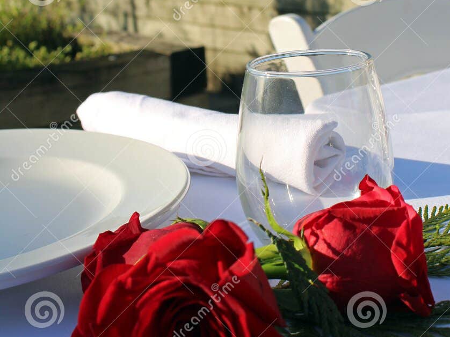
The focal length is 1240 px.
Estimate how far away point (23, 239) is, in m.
0.817
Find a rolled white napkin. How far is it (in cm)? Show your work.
Position in the image: (217, 138)
Opposite edges: (79, 109), (342, 160)
Apparent span = √((342 − 79)² + (160 − 109)²) = 268 px
True span ≈ 20.2 cm
Depth = focal length × true span ÷ apparent span = 1240 × 20.2 ÷ 268 = 93.5 cm
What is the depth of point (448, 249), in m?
0.741
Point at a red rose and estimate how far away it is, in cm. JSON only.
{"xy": [182, 330], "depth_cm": 56.5}
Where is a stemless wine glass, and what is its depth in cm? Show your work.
Position in the image: (309, 133)
Opposite edges: (260, 238), (349, 49)
Apparent span = √((349 − 260)² + (238 − 49)²) = 209 px
True span ≈ 12.1 cm
Depth = focal length × true span ÷ apparent span = 1240 × 12.1 ÷ 209 = 71.8 cm
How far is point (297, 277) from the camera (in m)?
0.623
